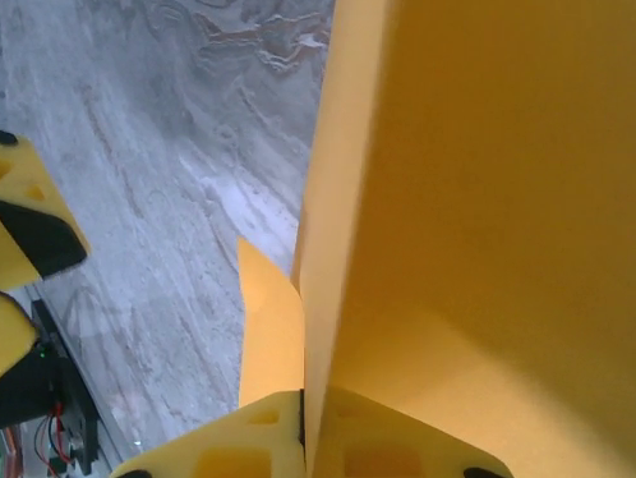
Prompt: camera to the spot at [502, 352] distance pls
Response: ~9.8 centimeters

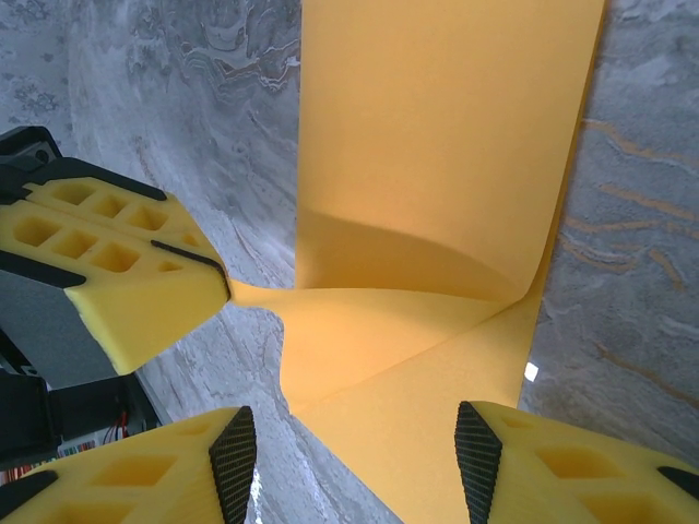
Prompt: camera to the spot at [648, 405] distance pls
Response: ~8.0 centimeters

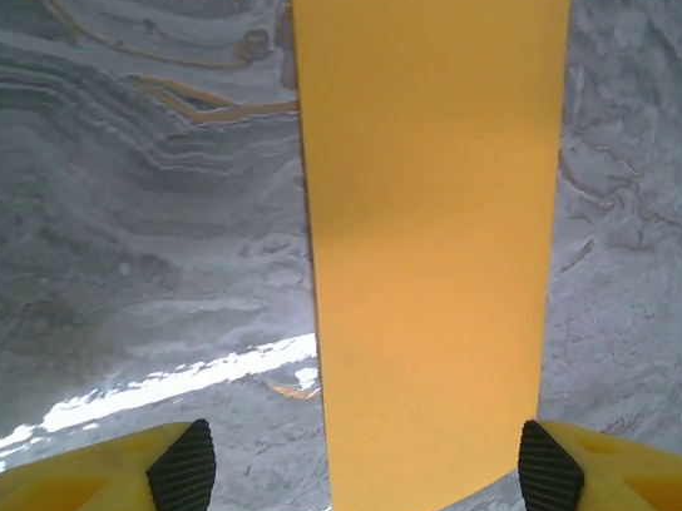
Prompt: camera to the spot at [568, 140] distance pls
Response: ~18.4 centimeters

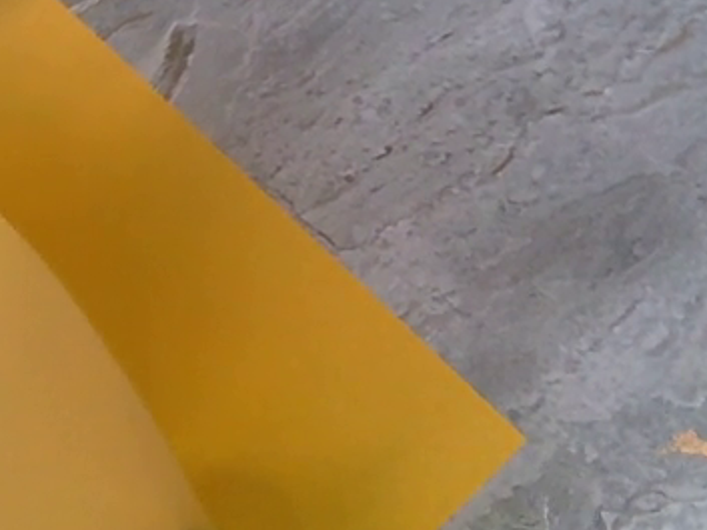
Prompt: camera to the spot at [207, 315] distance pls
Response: ~14.3 centimeters

